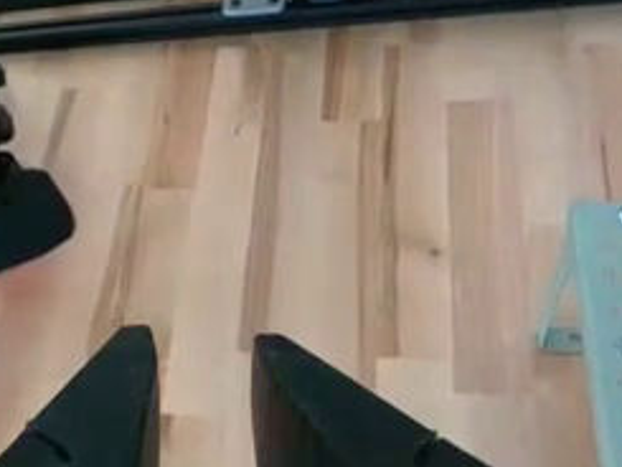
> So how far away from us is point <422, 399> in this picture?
Point <422, 399> appears at a camera distance of 503 millimeters.
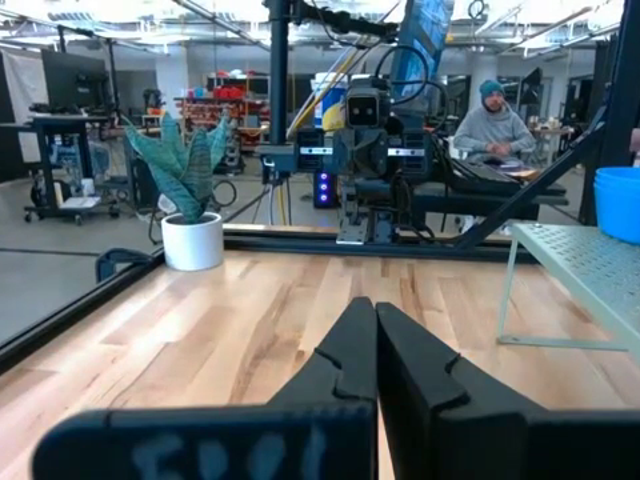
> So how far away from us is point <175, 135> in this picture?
Point <175, 135> appears at a camera distance of 637 millimeters.
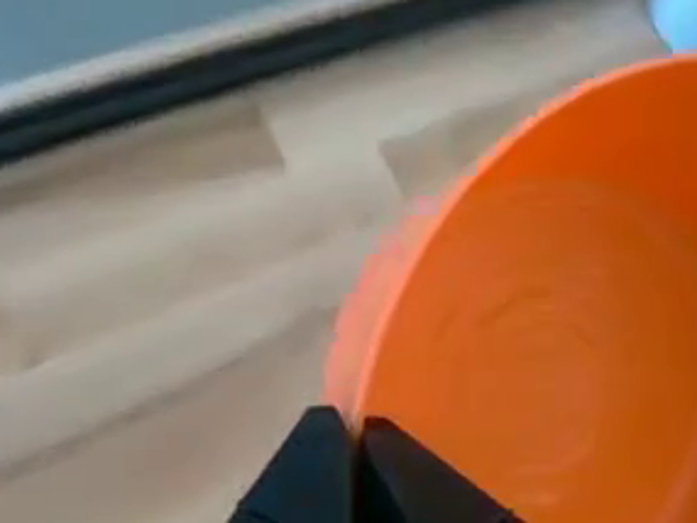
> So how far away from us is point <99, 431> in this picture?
Point <99, 431> appears at a camera distance of 348 millimeters.
